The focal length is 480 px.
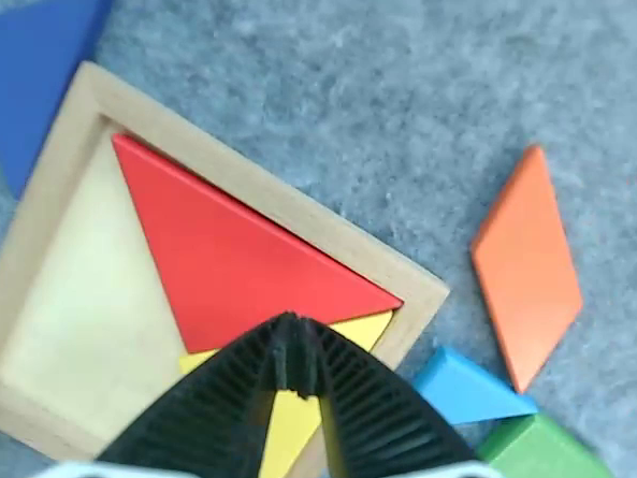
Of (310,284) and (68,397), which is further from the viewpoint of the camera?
(68,397)

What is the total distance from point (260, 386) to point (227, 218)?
0.06m

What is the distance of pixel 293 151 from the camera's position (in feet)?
0.47

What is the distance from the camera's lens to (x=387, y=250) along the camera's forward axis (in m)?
0.14

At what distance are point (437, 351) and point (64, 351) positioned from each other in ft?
0.40

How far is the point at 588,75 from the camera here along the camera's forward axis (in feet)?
0.43

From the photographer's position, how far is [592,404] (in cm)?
15.5

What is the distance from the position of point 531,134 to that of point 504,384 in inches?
3.05

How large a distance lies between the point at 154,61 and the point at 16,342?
0.343 ft

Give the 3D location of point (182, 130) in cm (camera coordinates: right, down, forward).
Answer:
(-3.9, -3.1, 13.9)

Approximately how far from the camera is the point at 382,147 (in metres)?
0.14

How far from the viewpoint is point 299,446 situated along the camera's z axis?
6.48 inches

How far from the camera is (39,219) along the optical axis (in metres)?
0.15

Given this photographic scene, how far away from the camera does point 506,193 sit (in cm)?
13.4

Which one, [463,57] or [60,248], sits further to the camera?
[60,248]

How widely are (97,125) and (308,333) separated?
0.09m

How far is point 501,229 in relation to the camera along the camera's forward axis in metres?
0.14

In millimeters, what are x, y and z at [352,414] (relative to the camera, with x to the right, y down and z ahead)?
(6, 32, 89)

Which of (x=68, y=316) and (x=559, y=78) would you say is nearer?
(x=559, y=78)

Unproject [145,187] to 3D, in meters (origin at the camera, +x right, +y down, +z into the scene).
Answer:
(-0.049, -0.015, 0.139)
